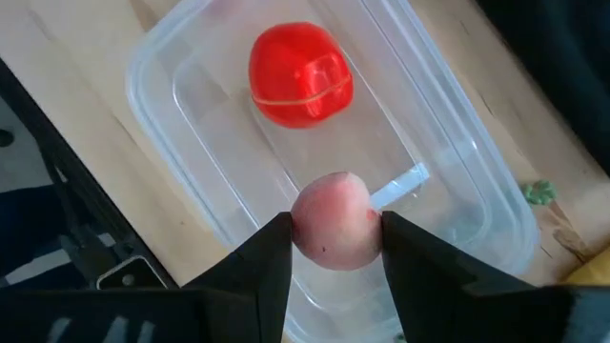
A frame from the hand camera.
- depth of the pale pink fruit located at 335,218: 9.4 centimeters
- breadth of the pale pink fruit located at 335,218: 2.8 centimeters
